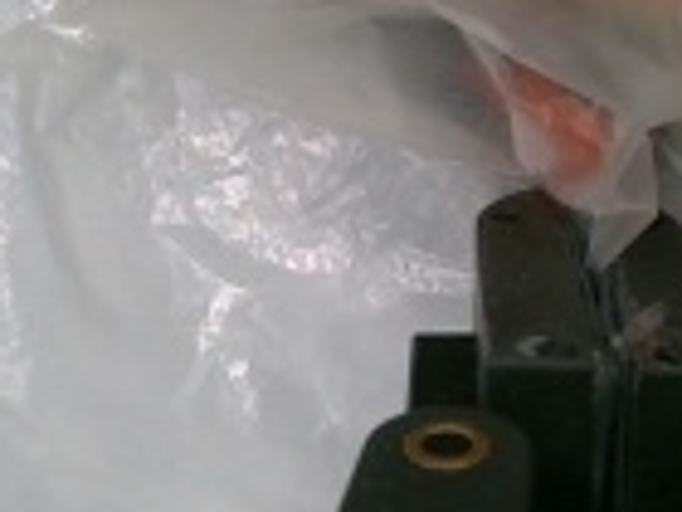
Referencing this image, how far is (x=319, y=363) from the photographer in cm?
13.2

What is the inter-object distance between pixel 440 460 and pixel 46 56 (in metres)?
0.107

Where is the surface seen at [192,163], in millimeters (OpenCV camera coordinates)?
(-20, -13, 150)

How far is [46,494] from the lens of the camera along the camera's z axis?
0.442 ft

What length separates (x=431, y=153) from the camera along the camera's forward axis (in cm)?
13.7

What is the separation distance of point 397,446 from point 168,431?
0.062m

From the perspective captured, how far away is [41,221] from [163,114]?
23 millimetres

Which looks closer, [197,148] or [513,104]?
[513,104]

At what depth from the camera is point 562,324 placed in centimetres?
8.6

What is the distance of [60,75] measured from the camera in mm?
157

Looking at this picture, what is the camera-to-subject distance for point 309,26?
5.75 inches

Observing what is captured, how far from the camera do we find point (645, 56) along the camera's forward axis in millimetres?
128

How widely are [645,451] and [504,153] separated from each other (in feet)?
0.212

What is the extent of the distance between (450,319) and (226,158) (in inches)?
1.60

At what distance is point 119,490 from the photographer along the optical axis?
0.129 metres

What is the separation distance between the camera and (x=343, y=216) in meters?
0.141

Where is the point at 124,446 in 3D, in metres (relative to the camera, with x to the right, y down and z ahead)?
(-0.025, 0.022, 0.132)

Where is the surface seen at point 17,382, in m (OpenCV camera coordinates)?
(-0.041, 0.016, 0.142)

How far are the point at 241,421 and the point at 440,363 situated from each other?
0.045 metres
